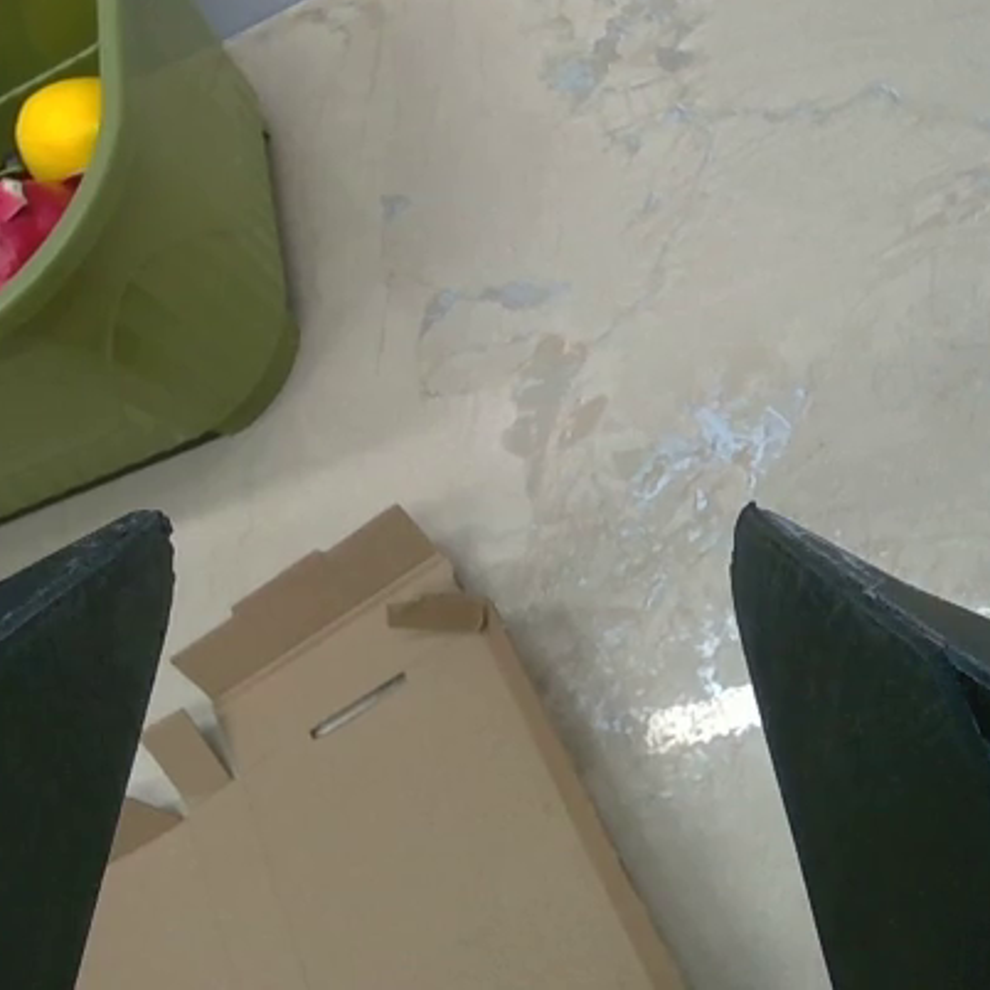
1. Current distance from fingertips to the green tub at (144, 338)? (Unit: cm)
27.2 cm
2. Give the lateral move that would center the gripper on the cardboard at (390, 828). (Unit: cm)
left: 2.4 cm
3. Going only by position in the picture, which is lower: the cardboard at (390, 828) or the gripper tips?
the cardboard at (390, 828)
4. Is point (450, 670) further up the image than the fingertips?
no
